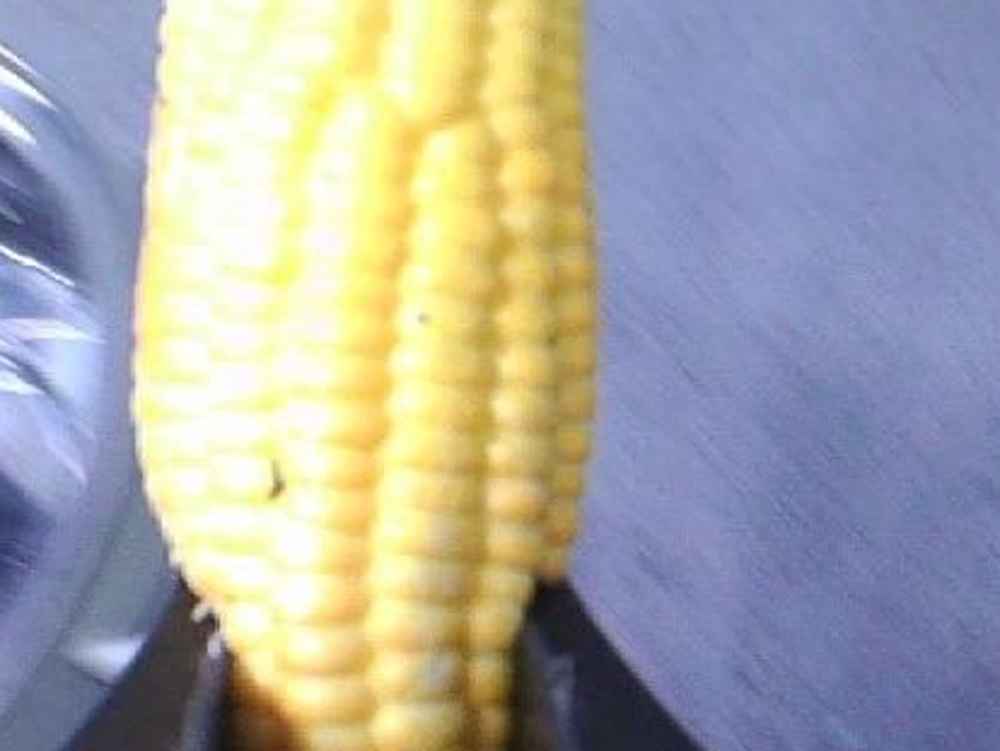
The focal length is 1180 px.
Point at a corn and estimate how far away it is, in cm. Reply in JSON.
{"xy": [365, 361], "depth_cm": 9.6}
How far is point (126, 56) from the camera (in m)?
0.486
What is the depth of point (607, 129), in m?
0.420
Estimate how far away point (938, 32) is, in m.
0.409
